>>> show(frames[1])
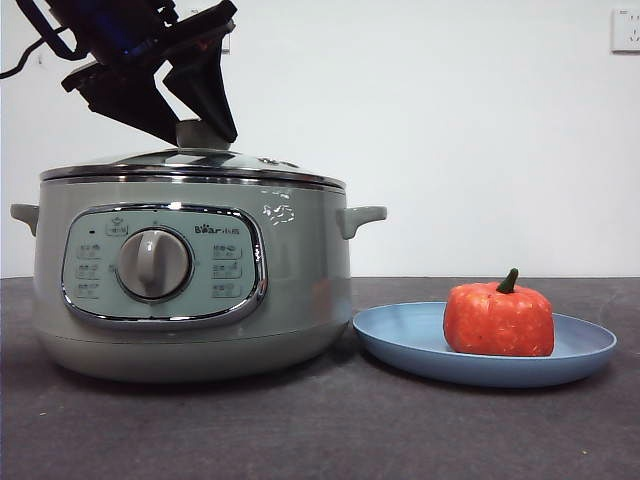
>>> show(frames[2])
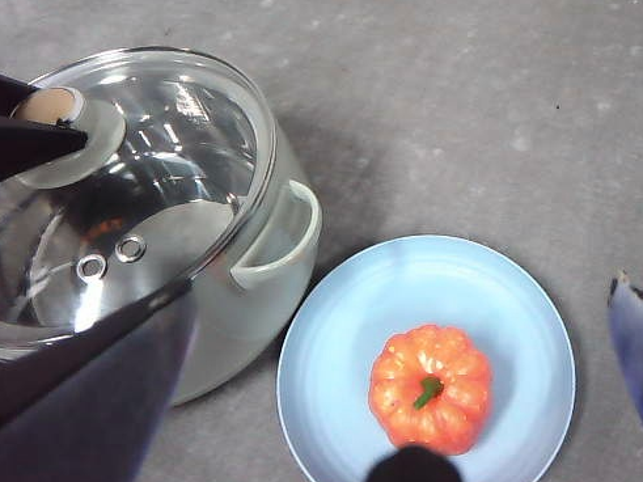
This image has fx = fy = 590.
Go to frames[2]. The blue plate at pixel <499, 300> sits 0.317 m from the gripper's fingertips.
